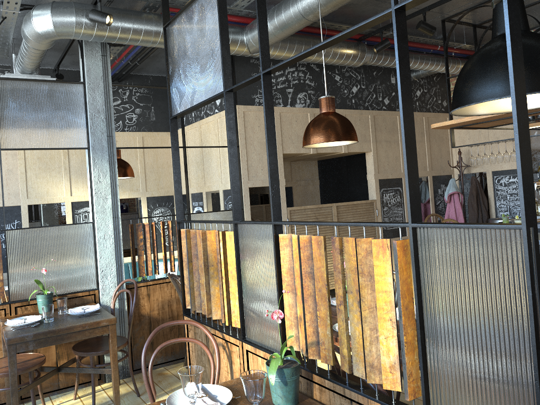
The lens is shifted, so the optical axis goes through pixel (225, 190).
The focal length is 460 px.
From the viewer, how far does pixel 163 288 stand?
444 centimetres

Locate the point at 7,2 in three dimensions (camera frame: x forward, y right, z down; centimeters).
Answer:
(389, -183, -157)

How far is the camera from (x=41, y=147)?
399 cm

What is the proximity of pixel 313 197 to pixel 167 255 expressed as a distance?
2.24 meters

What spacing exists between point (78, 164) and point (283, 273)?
4.41 m

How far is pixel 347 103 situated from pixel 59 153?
11.8 ft

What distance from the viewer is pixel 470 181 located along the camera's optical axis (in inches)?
253

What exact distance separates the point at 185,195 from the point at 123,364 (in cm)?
256

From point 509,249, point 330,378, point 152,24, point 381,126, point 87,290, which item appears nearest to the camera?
point 509,249

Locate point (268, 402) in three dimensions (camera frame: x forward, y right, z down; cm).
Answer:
(184, 17, 84)

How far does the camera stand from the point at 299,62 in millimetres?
5387

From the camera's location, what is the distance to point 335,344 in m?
2.82

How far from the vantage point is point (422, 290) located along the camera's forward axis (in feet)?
4.60

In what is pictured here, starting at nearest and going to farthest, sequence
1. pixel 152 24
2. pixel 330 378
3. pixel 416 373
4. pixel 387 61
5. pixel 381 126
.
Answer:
pixel 416 373 → pixel 330 378 → pixel 152 24 → pixel 387 61 → pixel 381 126

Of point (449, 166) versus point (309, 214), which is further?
point (449, 166)

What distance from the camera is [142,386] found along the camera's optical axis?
13.0 ft

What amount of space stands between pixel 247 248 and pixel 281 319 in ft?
1.29

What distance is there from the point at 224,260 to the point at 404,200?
433cm

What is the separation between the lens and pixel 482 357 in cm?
125

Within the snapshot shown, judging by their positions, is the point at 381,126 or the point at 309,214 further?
the point at 381,126

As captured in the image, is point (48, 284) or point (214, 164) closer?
point (48, 284)

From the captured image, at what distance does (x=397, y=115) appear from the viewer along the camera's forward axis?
20.1ft

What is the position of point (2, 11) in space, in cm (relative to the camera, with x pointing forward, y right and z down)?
(374, -180, -144)
